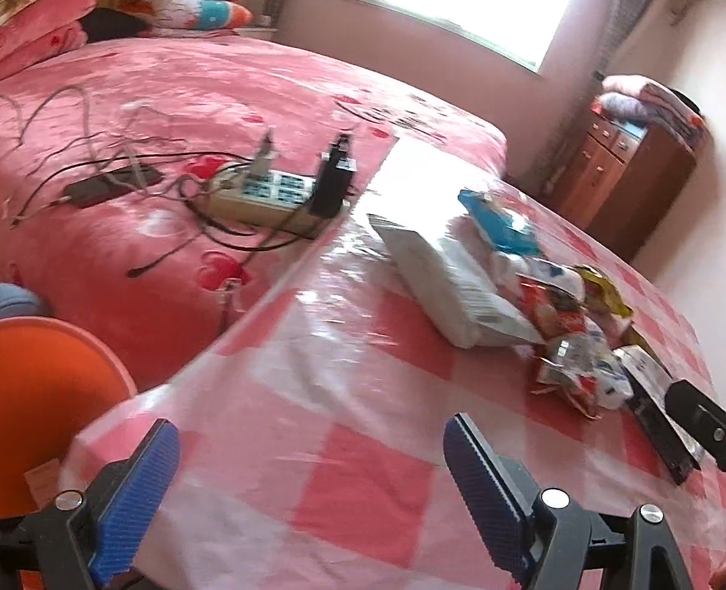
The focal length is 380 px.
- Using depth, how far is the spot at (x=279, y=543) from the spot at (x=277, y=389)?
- 2.8 in
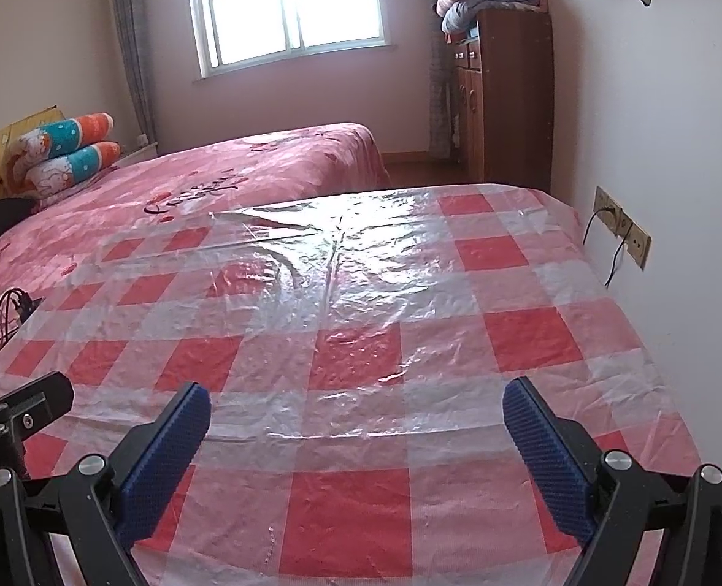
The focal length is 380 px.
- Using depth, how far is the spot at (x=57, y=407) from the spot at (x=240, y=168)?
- 42.9 in
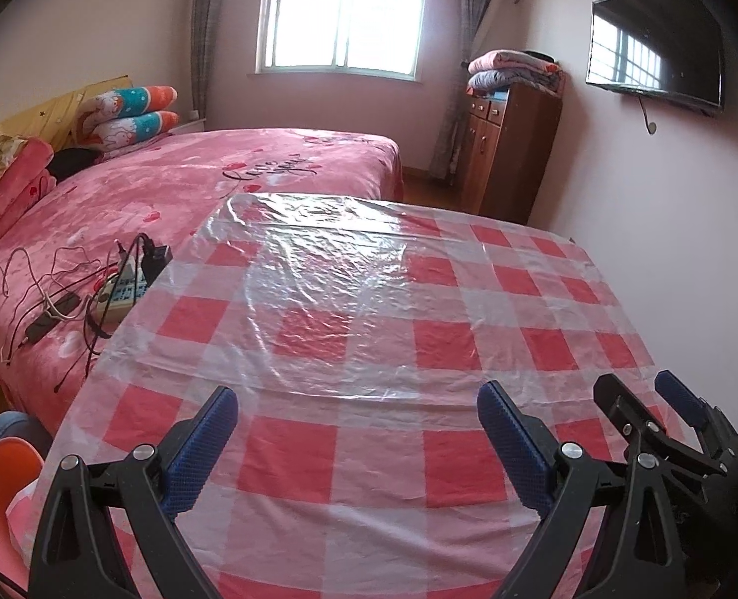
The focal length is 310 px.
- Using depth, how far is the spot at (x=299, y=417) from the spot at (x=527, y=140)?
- 63.3 in
